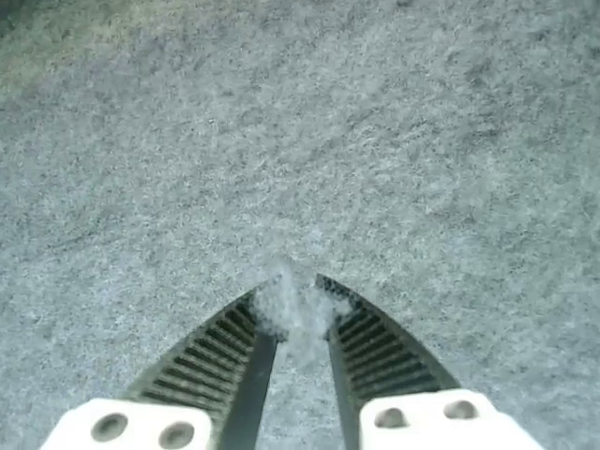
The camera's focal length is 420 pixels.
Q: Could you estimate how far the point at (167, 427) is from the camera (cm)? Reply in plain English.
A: Looking through the camera, the point at (167, 427) is about 7.5 cm away.
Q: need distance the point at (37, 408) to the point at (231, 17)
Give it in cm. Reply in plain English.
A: The distance of the point at (37, 408) from the point at (231, 17) is about 24.8 cm.
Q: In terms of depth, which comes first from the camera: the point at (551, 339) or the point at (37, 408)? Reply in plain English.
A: Of the point at (551, 339) and the point at (37, 408), the shallower in depth is the point at (551, 339).
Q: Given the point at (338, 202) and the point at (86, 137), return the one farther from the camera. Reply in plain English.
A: Of the point at (338, 202) and the point at (86, 137), the more remote from the camera is the point at (86, 137).
